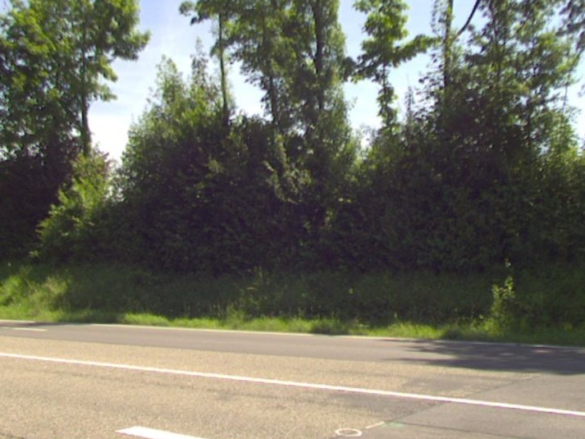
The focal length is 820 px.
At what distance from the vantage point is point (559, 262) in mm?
19584

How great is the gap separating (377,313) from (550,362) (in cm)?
903

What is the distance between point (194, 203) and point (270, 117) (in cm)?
496

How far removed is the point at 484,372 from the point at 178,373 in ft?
12.9

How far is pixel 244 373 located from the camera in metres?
10.5

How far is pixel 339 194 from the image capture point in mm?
23408

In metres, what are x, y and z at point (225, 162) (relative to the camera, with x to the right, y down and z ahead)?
(-2.24, -1.78, 26.83)

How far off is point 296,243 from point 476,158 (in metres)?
5.79

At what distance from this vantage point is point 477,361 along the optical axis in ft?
39.1

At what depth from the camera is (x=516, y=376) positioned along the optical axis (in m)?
10.1

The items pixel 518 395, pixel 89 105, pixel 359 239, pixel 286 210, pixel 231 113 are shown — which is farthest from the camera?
pixel 89 105

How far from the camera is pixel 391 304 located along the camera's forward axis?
805 inches

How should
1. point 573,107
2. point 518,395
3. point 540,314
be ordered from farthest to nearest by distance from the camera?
1. point 573,107
2. point 540,314
3. point 518,395

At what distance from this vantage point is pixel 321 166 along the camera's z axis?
984 inches

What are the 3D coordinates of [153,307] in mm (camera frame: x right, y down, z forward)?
(-4323, 2653, 25184)

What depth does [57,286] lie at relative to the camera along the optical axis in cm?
2889

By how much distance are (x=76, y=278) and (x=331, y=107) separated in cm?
1122

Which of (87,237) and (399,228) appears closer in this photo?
(399,228)

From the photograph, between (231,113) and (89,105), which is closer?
(231,113)

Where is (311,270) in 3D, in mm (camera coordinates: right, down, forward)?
(512, 1443, 23692)

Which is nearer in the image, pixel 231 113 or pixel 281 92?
pixel 281 92

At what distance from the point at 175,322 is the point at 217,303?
91.4 inches

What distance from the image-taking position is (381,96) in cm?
2488
